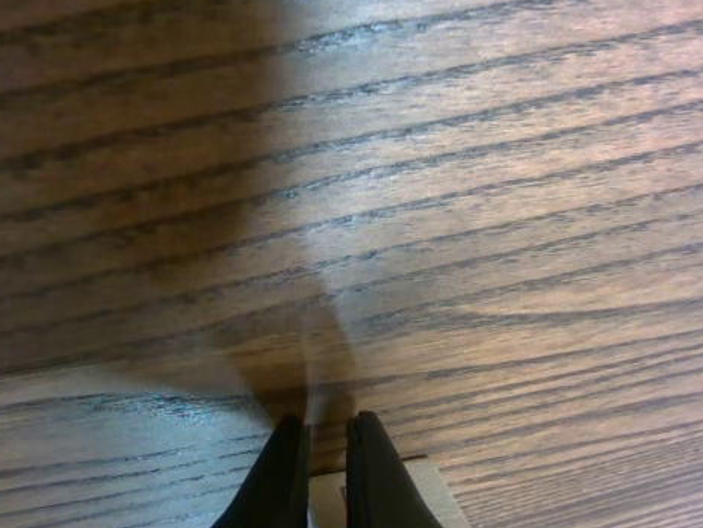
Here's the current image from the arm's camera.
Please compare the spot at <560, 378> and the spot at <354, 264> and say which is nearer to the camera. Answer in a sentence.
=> The spot at <354, 264> is nearer the lens.
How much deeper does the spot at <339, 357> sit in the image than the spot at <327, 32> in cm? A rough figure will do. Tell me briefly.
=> 3cm, approximately.
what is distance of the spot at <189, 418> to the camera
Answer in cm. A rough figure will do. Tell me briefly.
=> Maybe 9cm.
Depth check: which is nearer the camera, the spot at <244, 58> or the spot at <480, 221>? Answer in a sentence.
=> The spot at <244, 58> is nearer.
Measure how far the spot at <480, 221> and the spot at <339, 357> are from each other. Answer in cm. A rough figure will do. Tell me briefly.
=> Straight line: 4cm.
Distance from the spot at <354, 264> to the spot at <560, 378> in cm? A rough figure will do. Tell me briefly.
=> Roughly 6cm.
